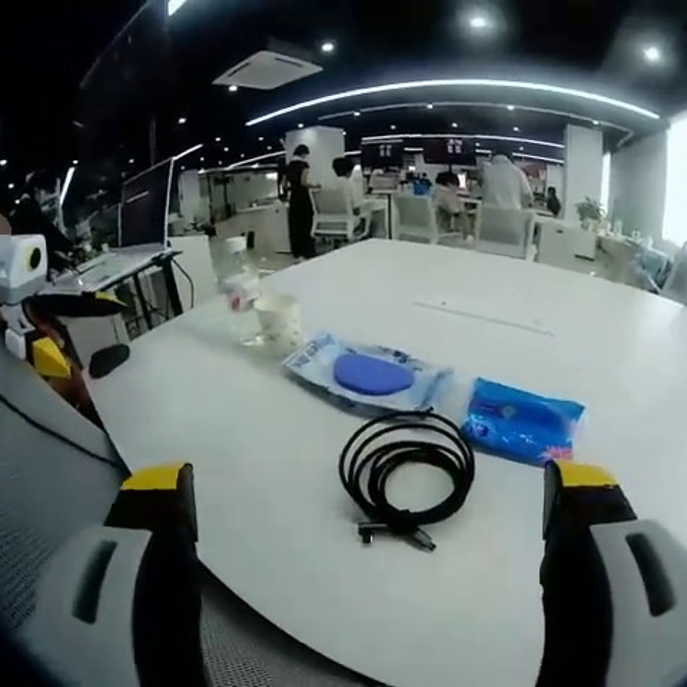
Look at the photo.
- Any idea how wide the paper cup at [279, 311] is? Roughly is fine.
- 57mm
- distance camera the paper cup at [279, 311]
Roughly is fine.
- 412mm
